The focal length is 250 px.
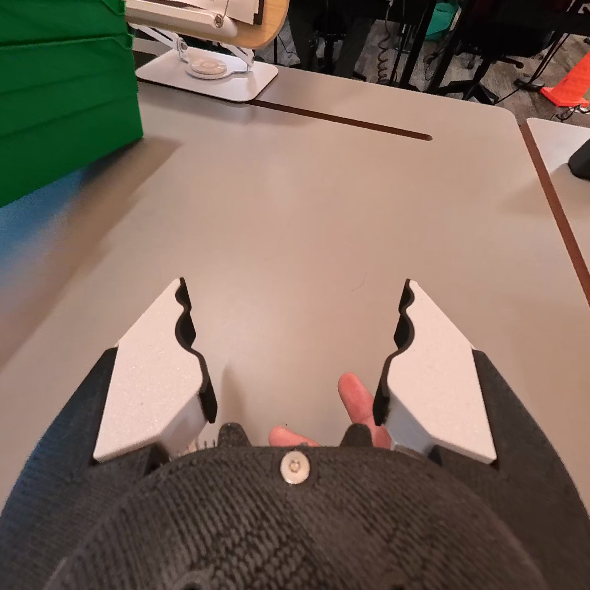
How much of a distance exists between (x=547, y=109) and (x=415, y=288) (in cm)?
335.4

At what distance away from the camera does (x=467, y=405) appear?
65mm

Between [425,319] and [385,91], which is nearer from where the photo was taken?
[425,319]

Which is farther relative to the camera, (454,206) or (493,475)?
(454,206)

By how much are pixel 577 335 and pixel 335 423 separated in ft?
0.819

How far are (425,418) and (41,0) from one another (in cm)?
37.1

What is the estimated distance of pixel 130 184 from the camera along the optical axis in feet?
0.987

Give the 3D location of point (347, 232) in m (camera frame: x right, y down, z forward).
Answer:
(0.060, -0.071, 0.284)

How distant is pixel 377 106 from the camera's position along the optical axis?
1.459 feet

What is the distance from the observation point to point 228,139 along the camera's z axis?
36.3 centimetres

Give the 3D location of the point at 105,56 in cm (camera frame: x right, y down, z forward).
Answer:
(-19.0, -23.9, 24.8)

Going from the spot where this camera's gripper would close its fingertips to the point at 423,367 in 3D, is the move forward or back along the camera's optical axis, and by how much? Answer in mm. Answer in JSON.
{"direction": "back", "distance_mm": 77}

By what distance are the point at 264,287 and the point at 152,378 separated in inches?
6.75

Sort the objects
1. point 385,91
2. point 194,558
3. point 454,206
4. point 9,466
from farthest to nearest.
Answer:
point 385,91
point 454,206
point 9,466
point 194,558

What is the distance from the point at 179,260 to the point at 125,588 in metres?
0.245

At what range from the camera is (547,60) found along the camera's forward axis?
2211mm

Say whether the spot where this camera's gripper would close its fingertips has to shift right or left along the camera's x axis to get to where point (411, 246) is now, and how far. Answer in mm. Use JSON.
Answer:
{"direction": "right", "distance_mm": 130}

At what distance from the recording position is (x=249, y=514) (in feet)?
0.143

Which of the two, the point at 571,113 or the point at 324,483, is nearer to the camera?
the point at 324,483

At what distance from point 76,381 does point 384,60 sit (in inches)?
129.03

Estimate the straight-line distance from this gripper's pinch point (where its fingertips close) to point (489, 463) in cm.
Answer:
11.9

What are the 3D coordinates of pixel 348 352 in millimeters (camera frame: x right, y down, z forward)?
(46, 50, 212)

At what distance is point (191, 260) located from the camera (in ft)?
0.820

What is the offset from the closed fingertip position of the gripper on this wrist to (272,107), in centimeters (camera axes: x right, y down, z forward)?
(-3.8, -30.4, 26.7)

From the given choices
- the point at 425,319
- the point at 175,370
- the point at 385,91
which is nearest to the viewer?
the point at 175,370

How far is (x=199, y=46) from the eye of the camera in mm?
539

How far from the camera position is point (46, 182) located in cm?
23.9
